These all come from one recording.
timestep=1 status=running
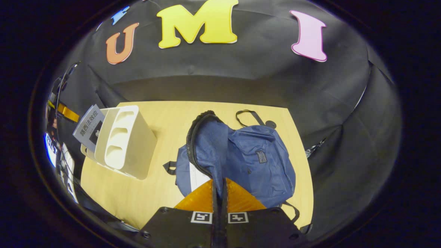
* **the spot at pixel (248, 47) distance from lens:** 425 millimeters.
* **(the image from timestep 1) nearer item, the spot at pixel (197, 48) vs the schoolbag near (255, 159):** The schoolbag near (255, 159).
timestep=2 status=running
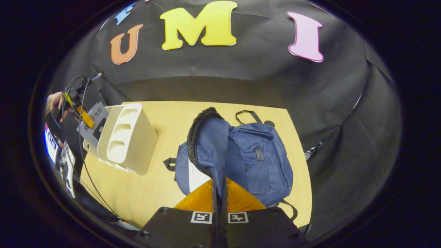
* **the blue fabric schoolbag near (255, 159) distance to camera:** 382 millimeters.
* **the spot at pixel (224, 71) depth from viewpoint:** 557 millimeters.
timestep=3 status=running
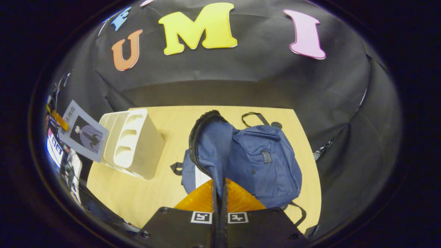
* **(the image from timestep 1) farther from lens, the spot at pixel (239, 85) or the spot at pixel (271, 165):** The spot at pixel (239, 85).
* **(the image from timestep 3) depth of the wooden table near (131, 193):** 312 millimeters.
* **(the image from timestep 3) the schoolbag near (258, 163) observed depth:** 367 millimeters.
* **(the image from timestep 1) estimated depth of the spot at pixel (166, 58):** 502 millimeters.
